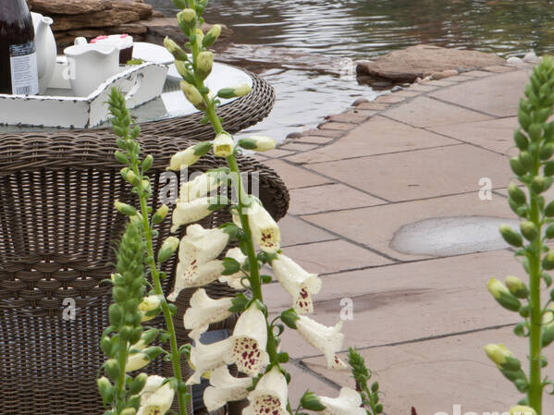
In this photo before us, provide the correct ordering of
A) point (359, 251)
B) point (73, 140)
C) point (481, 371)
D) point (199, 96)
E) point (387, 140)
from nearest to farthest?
point (199, 96), point (73, 140), point (481, 371), point (359, 251), point (387, 140)

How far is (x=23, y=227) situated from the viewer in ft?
7.17

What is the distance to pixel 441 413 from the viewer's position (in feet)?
11.1

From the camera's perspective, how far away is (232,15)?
11134mm

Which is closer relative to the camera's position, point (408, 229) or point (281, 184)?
point (281, 184)

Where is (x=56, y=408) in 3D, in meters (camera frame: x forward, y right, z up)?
(2.34, -0.42, -0.38)

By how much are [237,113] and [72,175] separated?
91 centimetres

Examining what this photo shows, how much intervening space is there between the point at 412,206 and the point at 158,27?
4080 mm

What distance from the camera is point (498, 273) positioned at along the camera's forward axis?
176 inches

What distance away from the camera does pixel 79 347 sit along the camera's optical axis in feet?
7.60

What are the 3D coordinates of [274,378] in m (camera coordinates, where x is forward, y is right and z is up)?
(0.92, 0.00, -0.13)

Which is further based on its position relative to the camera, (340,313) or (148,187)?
(340,313)

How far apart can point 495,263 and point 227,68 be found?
1.53m

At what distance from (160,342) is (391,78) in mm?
6390

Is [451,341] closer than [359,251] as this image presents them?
Yes

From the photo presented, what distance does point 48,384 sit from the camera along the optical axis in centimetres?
233

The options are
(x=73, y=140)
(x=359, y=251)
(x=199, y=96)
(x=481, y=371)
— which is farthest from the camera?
(x=359, y=251)

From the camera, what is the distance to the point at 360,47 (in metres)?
9.48

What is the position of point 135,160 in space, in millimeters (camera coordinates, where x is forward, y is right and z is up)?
(1102, -126, 42)

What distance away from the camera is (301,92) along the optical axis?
812cm

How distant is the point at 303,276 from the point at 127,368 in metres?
0.28

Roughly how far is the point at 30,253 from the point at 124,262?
1.51m

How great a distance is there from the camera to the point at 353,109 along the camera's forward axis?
705cm
